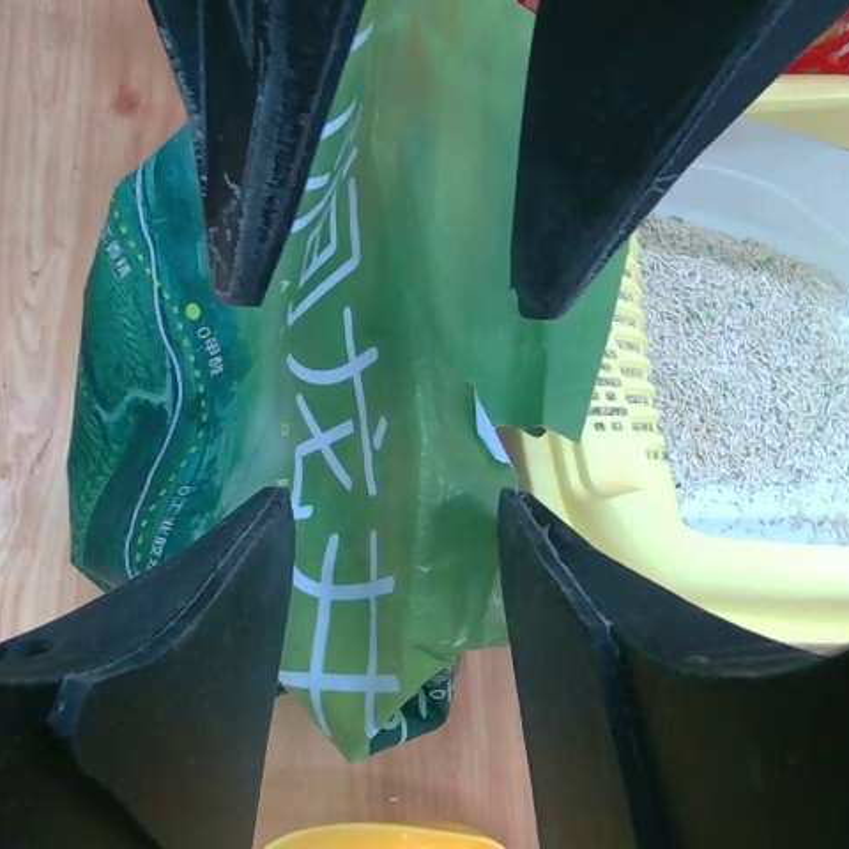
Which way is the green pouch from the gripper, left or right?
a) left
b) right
a
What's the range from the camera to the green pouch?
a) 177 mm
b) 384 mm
a
